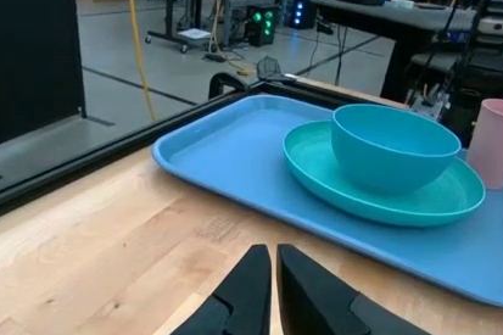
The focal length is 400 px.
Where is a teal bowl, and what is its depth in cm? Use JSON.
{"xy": [379, 154], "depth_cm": 41.8}
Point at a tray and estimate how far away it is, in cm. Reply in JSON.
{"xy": [481, 256], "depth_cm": 40.4}
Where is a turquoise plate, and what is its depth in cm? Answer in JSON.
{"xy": [450, 197], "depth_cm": 47.7}
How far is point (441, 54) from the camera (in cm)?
98.3
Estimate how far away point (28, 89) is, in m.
2.187
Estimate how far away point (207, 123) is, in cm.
57.5
